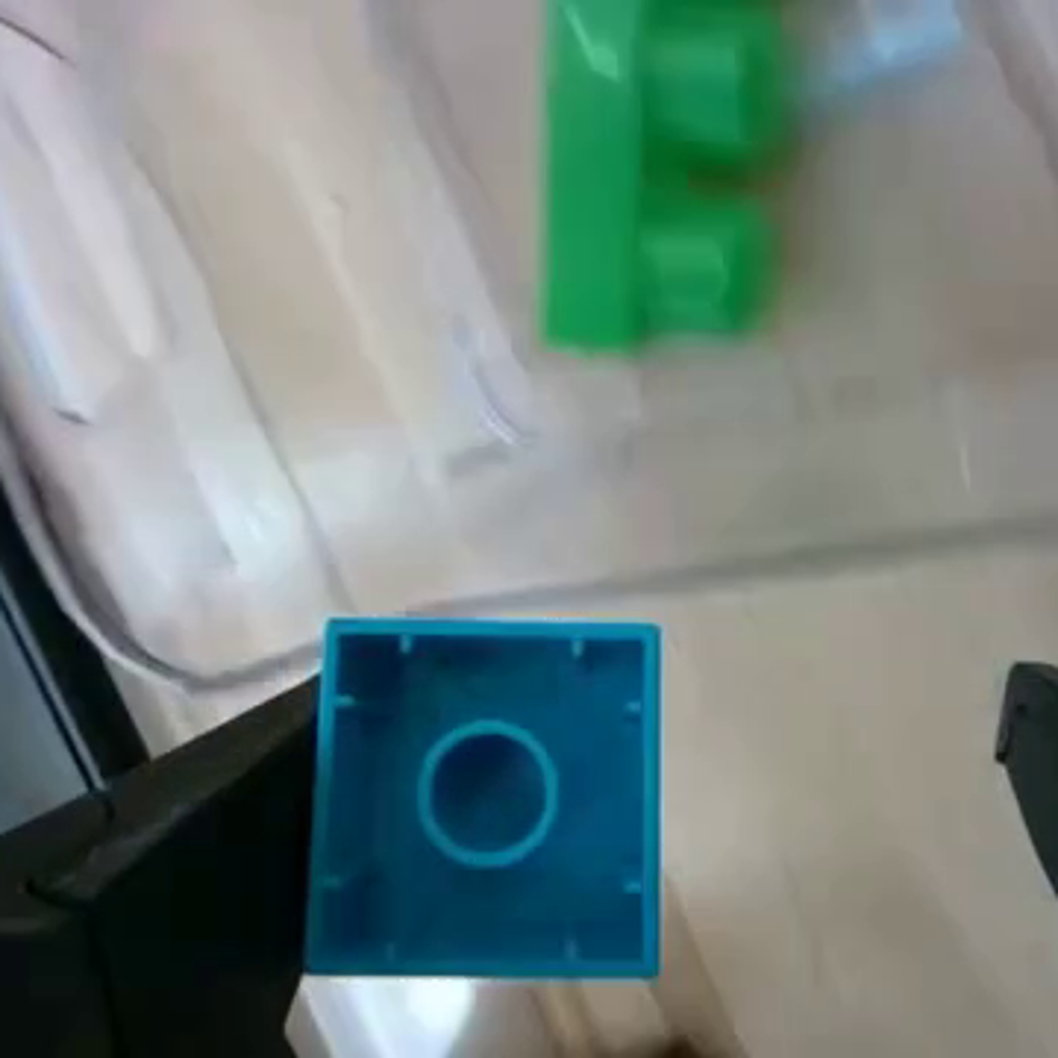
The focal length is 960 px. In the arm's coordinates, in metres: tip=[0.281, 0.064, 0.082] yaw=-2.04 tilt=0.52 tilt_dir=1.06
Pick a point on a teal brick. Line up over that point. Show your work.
Teal brick: pixel (492, 794)
Going straight down, the gripper lands at: (690, 705)
Error right in the image: about -0.004 m
Error up in the image: about 0.004 m
Image right, in the arm's axes = (cos(yaw), sin(yaw)) = (cos(-2.04), sin(-2.04)) = (-0.452, -0.892)
Image up, in the arm's axes = (-sin(yaw), cos(yaw)) = (0.892, -0.452)
Move = error right * image right + error up * image up = -0.004 * (-0.452, -0.892) + 0.004 * (0.892, -0.452) = (0.005, 0.002) m
Goal = tip + move = (0.281, 0.064) + (0.005, 0.002) = (0.286, 0.066) m
Distance to move = sqrt(0.005^2 + 0.002^2) = 0.005 m
Already lined up (within 0.02 m)? 0.005 < 0.02, so yes
